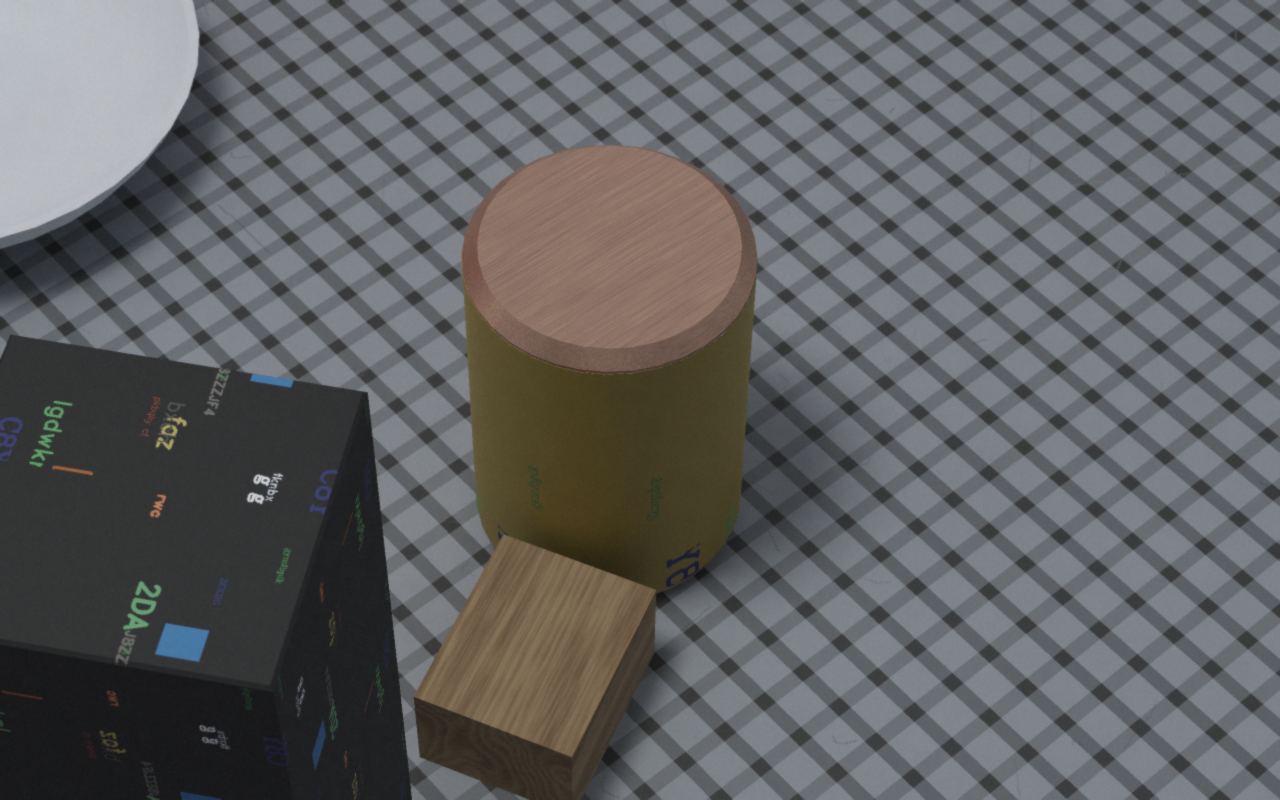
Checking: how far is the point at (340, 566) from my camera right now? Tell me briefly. Approximately 545 mm.
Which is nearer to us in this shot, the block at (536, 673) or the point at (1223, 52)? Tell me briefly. It looks like the block at (536, 673) is nearer.
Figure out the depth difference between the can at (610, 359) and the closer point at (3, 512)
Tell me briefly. I'd say 147 mm.
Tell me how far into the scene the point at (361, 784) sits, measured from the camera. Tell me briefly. Approximately 605 mm.
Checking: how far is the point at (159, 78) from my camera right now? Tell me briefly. About 847 mm from the camera.
